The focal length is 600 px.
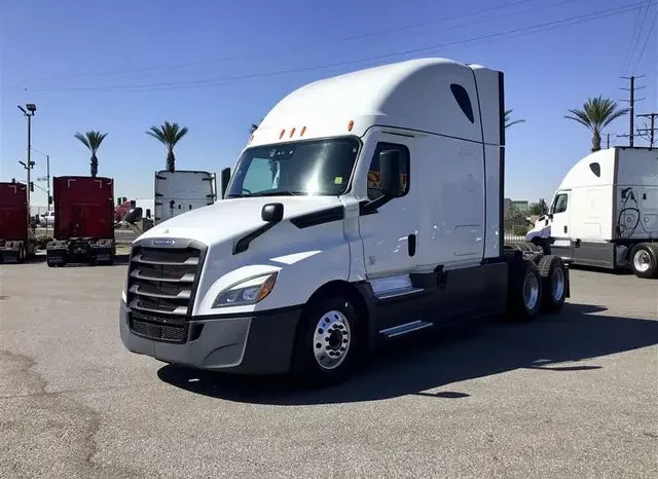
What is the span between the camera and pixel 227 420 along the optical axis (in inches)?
207

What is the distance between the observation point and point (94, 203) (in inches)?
909

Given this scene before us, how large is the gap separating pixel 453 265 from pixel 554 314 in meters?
3.85

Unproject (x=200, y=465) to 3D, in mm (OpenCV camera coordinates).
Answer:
(-912, 1608, 4305)

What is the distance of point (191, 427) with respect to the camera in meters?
5.10

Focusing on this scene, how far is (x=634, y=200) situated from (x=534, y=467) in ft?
54.1

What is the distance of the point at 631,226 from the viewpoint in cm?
1862

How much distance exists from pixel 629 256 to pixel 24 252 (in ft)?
74.3

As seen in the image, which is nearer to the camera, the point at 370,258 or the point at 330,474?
the point at 330,474

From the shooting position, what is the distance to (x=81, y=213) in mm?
23078

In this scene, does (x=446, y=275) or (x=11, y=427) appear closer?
(x=11, y=427)

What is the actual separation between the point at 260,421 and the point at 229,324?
942 mm

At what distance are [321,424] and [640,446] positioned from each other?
2.50 meters

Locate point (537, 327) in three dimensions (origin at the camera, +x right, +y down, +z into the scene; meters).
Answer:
(3.37, 1.42, 9.78)

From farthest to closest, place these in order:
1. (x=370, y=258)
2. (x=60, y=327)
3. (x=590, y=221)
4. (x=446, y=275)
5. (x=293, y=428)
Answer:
(x=590, y=221) > (x=60, y=327) > (x=446, y=275) > (x=370, y=258) > (x=293, y=428)

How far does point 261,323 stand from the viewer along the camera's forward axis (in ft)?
18.5

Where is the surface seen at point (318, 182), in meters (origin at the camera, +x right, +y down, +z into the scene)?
(-0.12, -0.65, 6.83)

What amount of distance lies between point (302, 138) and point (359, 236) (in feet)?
4.83

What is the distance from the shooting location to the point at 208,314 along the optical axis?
569 centimetres

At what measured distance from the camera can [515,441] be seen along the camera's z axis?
4.70m

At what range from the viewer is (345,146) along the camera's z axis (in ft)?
22.6

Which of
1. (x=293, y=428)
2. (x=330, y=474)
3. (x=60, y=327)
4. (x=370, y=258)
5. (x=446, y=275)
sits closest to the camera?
(x=330, y=474)

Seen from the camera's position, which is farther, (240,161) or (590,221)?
(590,221)
